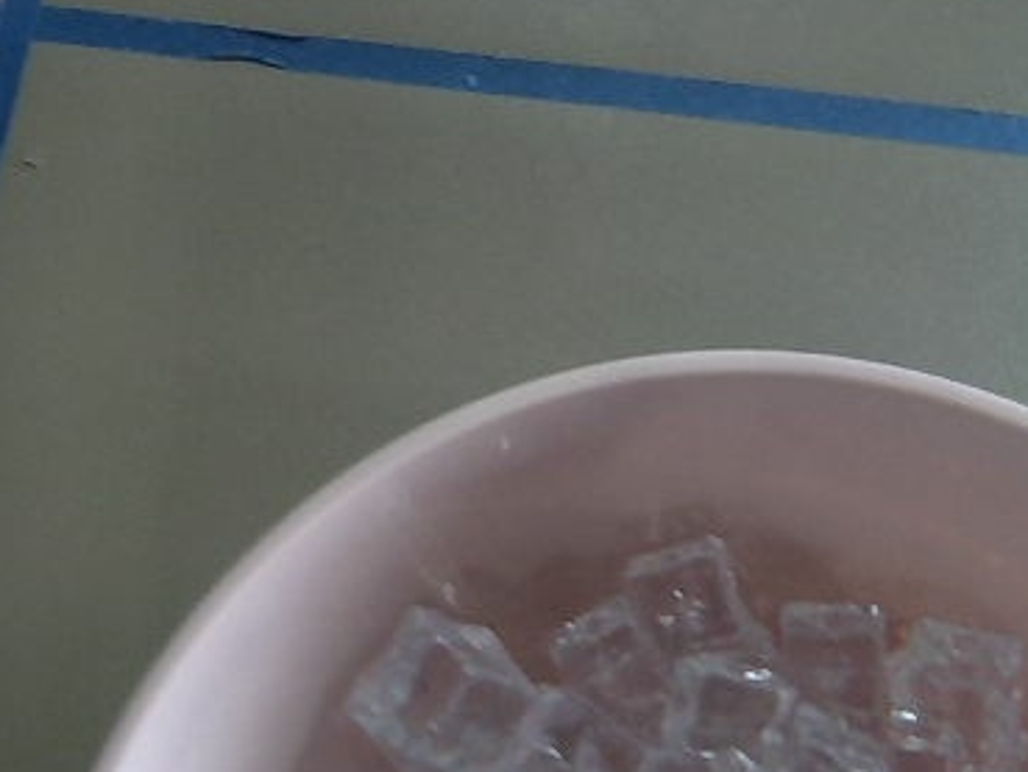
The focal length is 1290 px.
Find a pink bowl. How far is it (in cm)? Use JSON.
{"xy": [909, 491], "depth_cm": 21.1}
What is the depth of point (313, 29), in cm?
31.8
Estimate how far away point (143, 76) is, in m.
0.316
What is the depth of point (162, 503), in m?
0.287
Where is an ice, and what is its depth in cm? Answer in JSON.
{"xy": [444, 695], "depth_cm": 23.7}
